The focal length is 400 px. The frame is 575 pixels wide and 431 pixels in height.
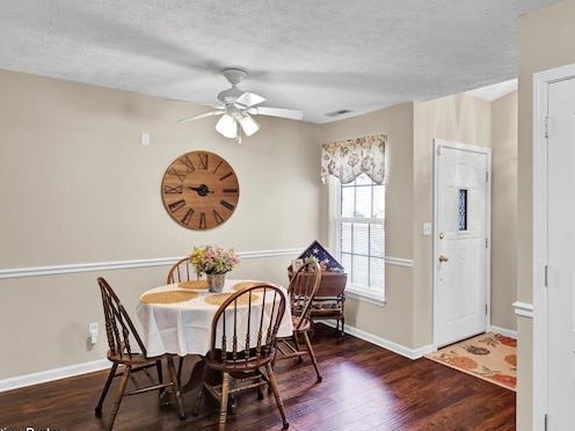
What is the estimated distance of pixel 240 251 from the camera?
4347mm

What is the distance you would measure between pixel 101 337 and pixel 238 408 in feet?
4.88

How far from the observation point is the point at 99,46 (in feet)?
8.65

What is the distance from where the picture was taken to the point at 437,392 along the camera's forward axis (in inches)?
121

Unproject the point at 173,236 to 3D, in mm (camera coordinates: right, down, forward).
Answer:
(-1102, 206, 3930)

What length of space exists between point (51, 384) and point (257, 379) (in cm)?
164

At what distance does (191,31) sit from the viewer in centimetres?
235

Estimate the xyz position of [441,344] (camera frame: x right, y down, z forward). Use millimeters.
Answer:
(1541, 1293, 3939)

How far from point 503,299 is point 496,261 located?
422 millimetres

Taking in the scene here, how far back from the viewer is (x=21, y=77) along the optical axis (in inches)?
127

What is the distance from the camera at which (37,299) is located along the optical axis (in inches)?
131

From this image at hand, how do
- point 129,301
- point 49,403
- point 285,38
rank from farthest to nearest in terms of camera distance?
point 129,301, point 49,403, point 285,38

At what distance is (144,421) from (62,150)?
87.5 inches

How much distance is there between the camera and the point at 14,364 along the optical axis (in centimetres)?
323

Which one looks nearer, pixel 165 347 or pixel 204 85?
pixel 165 347

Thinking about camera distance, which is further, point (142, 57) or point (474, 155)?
point (474, 155)

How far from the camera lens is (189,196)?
157 inches

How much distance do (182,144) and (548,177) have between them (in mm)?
3128

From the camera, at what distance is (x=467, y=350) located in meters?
3.89

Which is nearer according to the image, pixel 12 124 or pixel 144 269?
pixel 12 124

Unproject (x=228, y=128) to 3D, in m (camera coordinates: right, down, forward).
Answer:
(-0.42, -0.64, 2.93)

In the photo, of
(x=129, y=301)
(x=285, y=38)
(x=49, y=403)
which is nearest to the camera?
(x=285, y=38)

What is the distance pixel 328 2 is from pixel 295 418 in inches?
101
